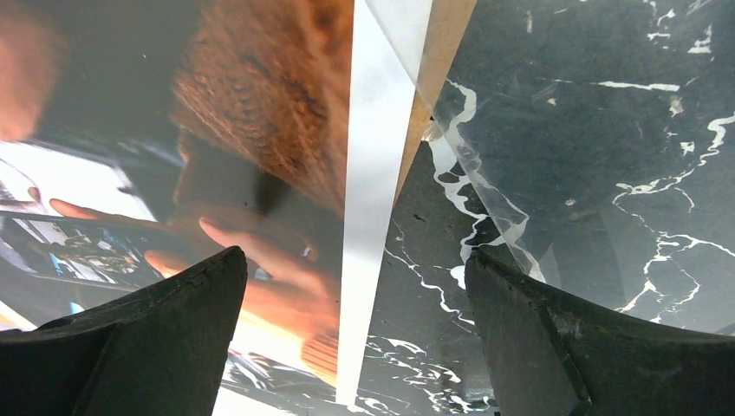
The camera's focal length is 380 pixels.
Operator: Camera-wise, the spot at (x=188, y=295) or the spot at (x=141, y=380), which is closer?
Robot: The spot at (x=141, y=380) is nearer.
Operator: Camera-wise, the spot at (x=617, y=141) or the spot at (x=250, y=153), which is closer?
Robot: The spot at (x=617, y=141) is nearer.
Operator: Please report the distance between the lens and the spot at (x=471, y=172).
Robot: The spot at (x=471, y=172) sits about 4.6 inches away.
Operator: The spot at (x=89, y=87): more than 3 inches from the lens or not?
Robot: yes
